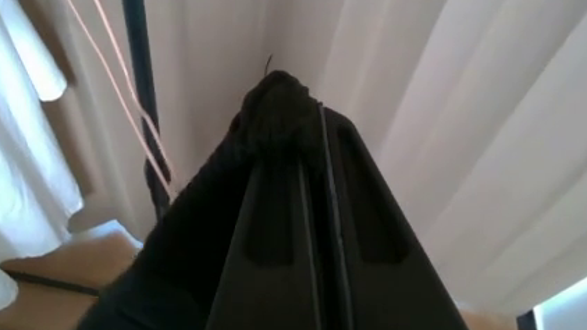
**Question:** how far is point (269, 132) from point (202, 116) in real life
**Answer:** They're about 842 millimeters apart.

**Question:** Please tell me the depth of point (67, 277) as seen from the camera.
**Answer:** About 1265 millimeters from the camera.

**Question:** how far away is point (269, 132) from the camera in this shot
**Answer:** Roughly 103 millimeters from the viewpoint.

